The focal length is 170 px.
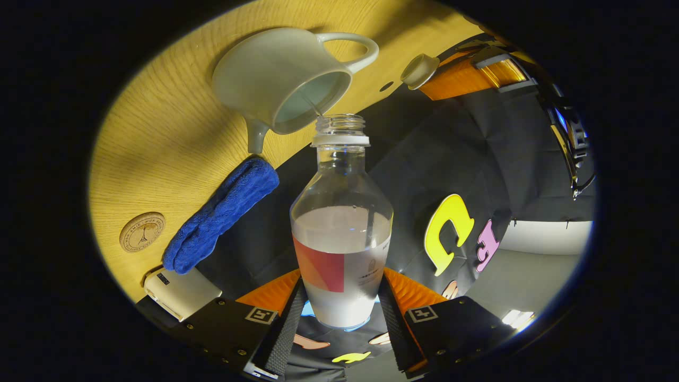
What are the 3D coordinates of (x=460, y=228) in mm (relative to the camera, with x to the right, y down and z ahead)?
(519, 163, 593)

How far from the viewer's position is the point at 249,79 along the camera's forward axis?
0.063 m

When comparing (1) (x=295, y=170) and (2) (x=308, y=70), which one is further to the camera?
(1) (x=295, y=170)

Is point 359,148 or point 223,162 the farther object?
point 223,162

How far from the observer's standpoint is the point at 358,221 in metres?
0.078

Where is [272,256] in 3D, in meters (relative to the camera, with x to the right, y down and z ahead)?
(-0.190, 0.194, 0.419)

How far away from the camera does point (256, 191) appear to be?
1.073 feet

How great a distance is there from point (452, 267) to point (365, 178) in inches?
32.69

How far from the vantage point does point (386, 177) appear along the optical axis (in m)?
0.522

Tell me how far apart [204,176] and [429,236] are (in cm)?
65.4

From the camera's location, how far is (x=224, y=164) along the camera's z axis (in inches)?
8.12

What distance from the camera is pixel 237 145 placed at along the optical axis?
196 millimetres

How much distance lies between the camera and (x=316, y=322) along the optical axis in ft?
1.426

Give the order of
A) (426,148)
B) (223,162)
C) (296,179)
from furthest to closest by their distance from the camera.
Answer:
(426,148), (296,179), (223,162)

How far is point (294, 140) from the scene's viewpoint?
14.50 inches

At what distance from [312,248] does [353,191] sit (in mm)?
39

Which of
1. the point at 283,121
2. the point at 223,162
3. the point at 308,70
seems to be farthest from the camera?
the point at 223,162

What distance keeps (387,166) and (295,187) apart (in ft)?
0.969

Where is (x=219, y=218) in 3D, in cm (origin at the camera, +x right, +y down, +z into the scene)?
(-23.0, 4.9, 25.9)

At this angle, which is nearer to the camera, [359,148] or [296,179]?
[359,148]

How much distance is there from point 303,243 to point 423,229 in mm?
576

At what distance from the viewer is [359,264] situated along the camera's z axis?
8.1 centimetres

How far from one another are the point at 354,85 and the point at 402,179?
1.215 ft
